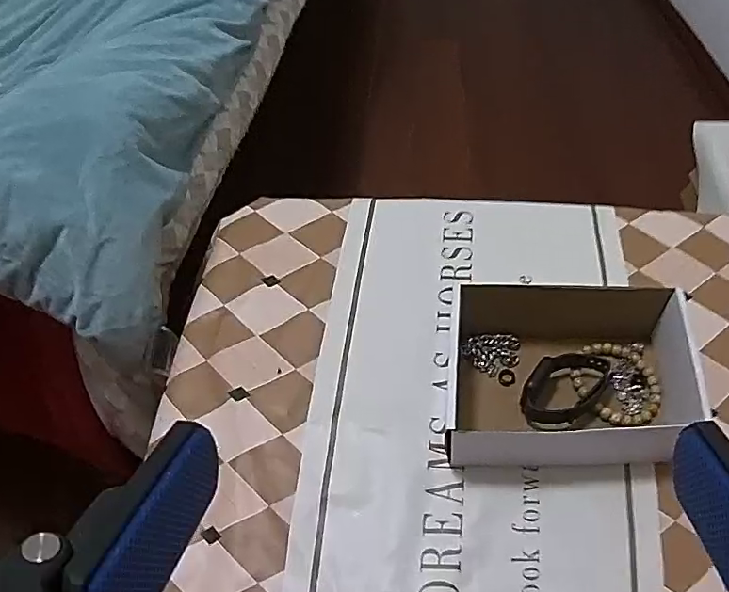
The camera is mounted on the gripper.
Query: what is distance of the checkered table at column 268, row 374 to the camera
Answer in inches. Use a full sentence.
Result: The camera is separated from the checkered table at column 268, row 374 by 18.8 inches.
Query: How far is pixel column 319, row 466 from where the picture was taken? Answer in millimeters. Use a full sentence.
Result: Pixel column 319, row 466 appears at a camera distance of 425 millimeters.
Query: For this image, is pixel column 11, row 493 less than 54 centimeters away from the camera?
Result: no
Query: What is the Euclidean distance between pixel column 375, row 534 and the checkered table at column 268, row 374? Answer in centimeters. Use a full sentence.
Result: Measured point to point, pixel column 375, row 534 and the checkered table at column 268, row 374 are 16.1 centimeters apart.
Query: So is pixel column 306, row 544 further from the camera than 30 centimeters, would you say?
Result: yes
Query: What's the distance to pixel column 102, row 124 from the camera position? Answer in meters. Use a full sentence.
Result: From the viewpoint of this photo, pixel column 102, row 124 is 0.495 meters away.
